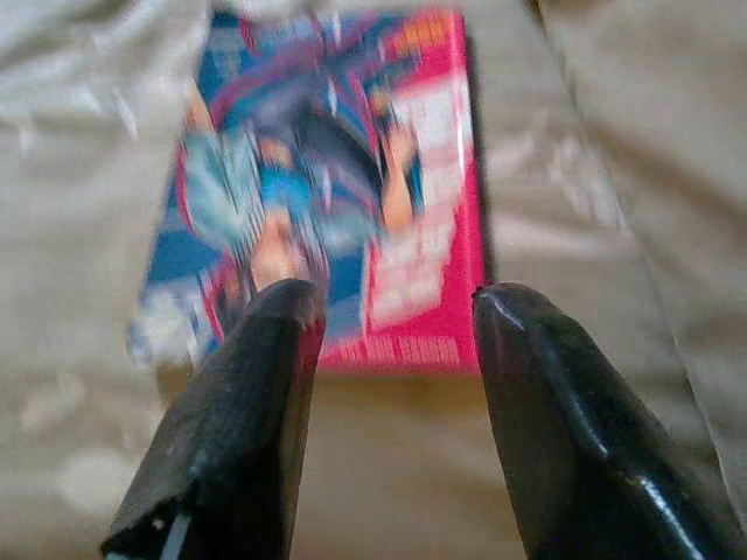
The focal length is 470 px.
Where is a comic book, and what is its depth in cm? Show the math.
Location: (325, 172)
Edges: (168, 191), (476, 191)
Span in the image = 476 - 168 = 308 px
Physical span: about 14.7 cm
Depth = focal length * physical span / span in the image = 470 * 14.7 / 308 = 22.4 cm
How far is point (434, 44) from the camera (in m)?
0.246
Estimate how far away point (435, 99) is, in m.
0.231
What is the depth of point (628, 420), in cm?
5.8
